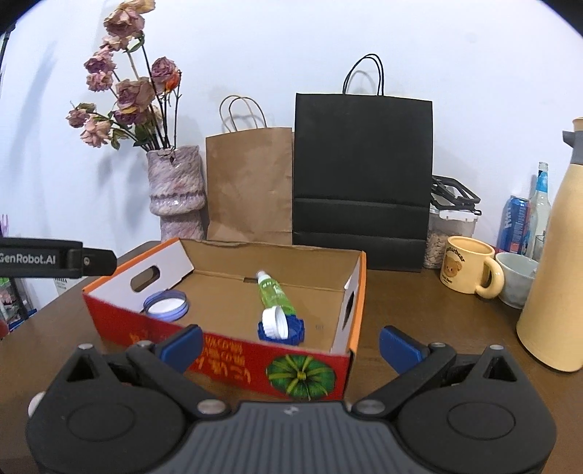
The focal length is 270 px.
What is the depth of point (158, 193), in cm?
51.7
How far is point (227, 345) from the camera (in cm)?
21.5
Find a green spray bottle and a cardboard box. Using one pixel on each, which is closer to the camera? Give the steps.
Green spray bottle: at (272, 293), depth ≈ 35.8 cm
Cardboard box: at (323, 282), depth ≈ 42.2 cm
Compare the depths: 35.8 < 42.2
Closer to the camera: green spray bottle
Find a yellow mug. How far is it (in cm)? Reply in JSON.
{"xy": [468, 265], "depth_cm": 38.4}
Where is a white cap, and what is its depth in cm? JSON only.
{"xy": [274, 319], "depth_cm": 28.9}
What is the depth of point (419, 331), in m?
0.32
